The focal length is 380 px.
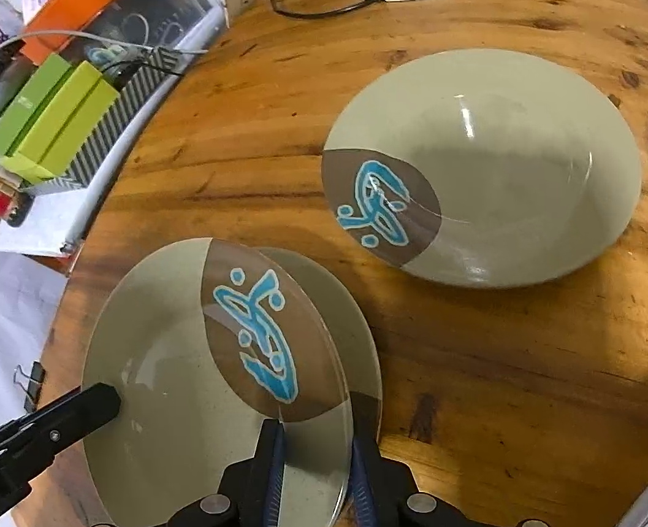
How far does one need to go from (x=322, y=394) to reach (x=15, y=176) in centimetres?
72.8

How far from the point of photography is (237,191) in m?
0.233

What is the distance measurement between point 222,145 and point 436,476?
0.830 feet

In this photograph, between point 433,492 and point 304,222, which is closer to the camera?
point 433,492

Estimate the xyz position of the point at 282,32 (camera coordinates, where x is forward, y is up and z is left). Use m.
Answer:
(0.333, 0.239, 0.038)

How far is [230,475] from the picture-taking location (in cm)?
8.5

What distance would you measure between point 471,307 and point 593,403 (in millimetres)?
61

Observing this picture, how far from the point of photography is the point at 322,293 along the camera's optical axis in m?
0.157

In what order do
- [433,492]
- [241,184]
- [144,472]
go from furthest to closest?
1. [241,184]
2. [144,472]
3. [433,492]

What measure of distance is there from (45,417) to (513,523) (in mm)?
194

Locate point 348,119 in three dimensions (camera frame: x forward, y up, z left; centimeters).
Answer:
(19.1, 7.7, -1.3)

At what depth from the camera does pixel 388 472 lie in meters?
0.084

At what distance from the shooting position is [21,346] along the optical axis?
2.715ft

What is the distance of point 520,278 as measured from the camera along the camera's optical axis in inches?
4.68

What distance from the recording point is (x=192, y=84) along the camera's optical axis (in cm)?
36.3

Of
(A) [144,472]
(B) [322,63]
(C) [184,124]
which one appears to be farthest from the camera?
(C) [184,124]

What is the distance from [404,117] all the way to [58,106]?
425 mm

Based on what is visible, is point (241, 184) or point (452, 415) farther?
point (241, 184)

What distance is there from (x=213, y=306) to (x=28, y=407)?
28.1 cm

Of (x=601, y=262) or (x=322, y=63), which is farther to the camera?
(x=322, y=63)

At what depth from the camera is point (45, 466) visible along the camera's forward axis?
10.6 centimetres

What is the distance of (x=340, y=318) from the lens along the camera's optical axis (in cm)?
14.9

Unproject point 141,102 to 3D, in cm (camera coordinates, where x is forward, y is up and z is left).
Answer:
(42.2, 22.1, 23.0)
